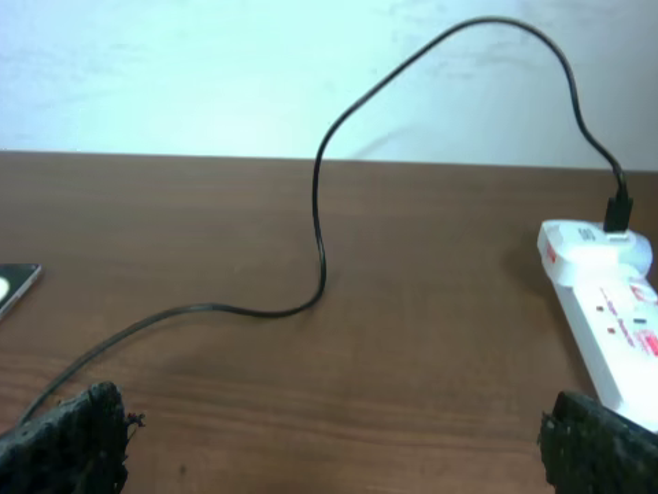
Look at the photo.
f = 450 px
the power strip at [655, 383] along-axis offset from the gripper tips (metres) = 0.13
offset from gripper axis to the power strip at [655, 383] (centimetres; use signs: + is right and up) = (18, -11)
